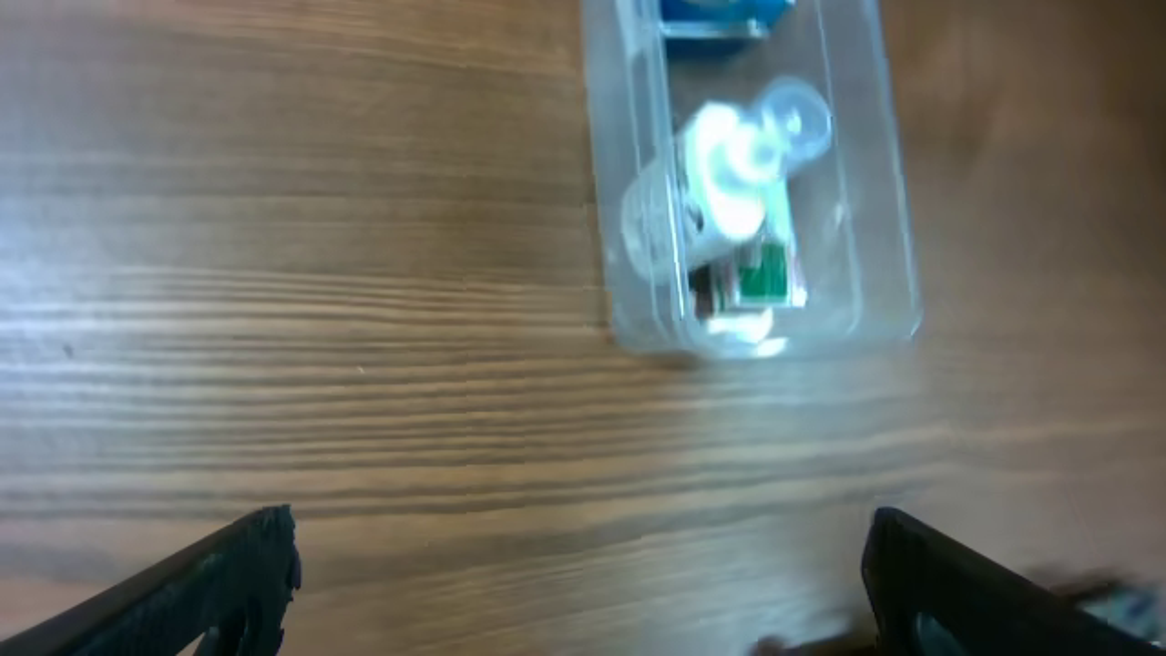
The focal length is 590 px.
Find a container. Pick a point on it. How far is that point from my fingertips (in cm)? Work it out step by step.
Where the fingertips would meet: at (577, 539), depth ≈ 9.5 cm
Container: at (835, 201), depth ≈ 32.9 cm
Forward = object depth − fingertip depth = 32.9 − 9.5 = 23.4 cm
Right of the fingertips ≈ 14.1 cm
Down from the fingertips ≈ -10.5 cm
Distance = √(forward² + right² + down²) = √(23.4² + 14.1² + (-10.5)²) = 29.3 cm
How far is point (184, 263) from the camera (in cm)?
26.9
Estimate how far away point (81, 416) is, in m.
0.249
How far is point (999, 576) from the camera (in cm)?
6.9
